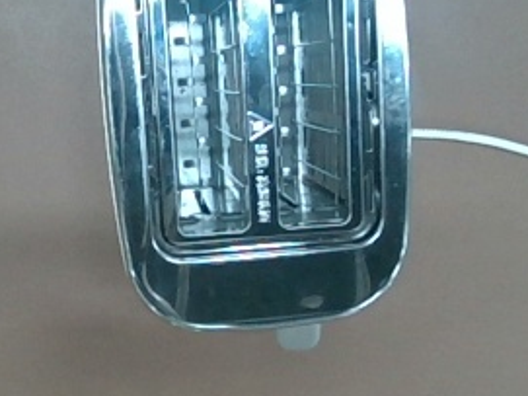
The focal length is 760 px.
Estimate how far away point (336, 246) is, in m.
0.39
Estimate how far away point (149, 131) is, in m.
0.38
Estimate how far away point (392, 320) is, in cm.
58.7
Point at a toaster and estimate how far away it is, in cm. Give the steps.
Pixel: (250, 75)
Endpoints: (104, 96), (409, 75)
Span in the image = sqrt((409 - 104)^2 + (96 - 75)^2) = 306 px
True span: about 15.4 cm
Distance from the camera = focal length * true span / span in the image = 760 * 15.4 / 306 = 38.2 cm
